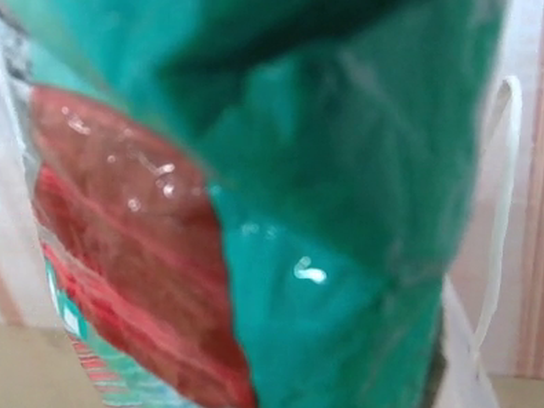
1. Let me check the distance from the point at <519, 306> to the point at <33, 328>. Measure in cm. Number only.
57.3
2. How much distance separates the camera from the point at <541, 345> in cm? Number only.
49.4
3. The point at <474, 297> — depth in cm? Number only.
48.2
4. How much distance separates the camera from the point at <540, 75> in cm? Number only.
37.8
